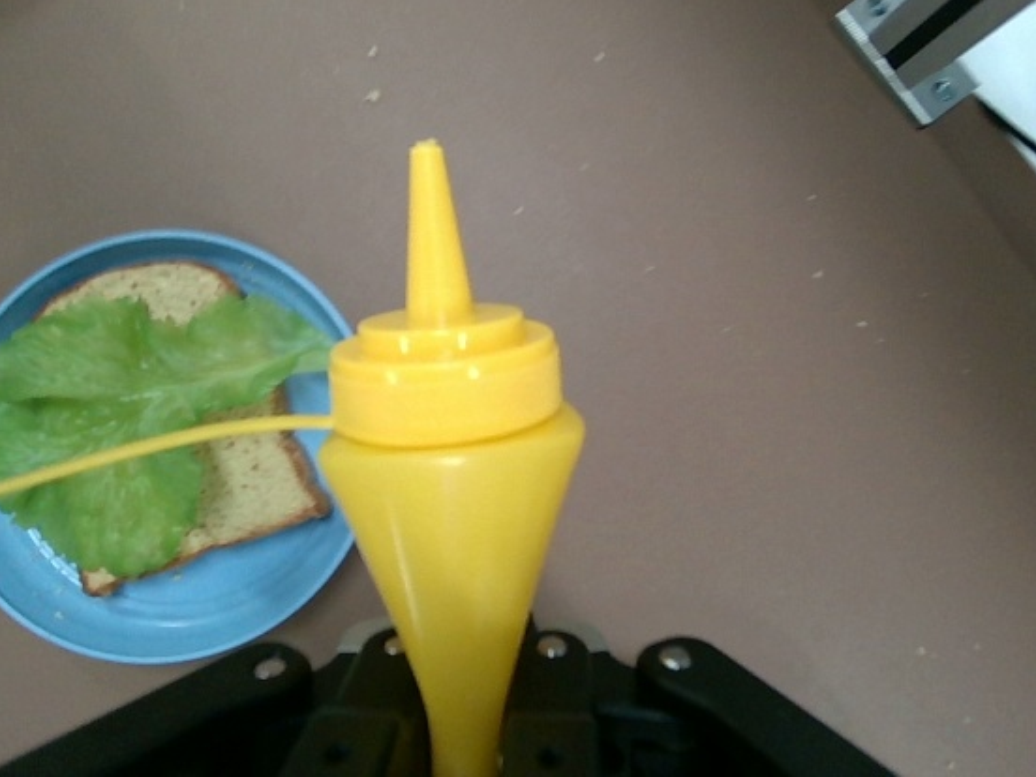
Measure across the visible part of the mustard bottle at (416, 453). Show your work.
Real size: about 3.7 cm
Opposite edges: (335, 433), (564, 492)
Size in pixels = sqrt((564 - 335)^2 + (492 - 433)^2) = 236 px
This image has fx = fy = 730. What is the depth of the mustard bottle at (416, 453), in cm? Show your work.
Depth = focal length * real size / size in pixels = 730 * 3.7 / 236 = 11.4 cm
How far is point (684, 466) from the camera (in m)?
0.379
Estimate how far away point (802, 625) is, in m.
0.371
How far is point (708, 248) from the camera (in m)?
0.394
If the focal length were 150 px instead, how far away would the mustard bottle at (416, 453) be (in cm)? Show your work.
Depth = focal length * real size / size in pixels = 150 * 3.7 / 236 = 2.4 cm
